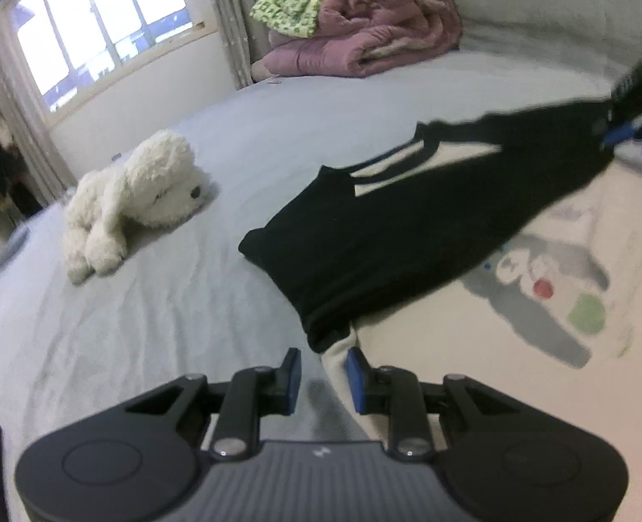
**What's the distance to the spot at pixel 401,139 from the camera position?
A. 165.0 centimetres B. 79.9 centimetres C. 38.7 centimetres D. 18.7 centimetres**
C

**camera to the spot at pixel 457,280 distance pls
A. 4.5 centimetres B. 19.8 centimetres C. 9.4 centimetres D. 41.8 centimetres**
B

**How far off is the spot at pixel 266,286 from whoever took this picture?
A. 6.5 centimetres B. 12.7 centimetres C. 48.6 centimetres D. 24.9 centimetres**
D

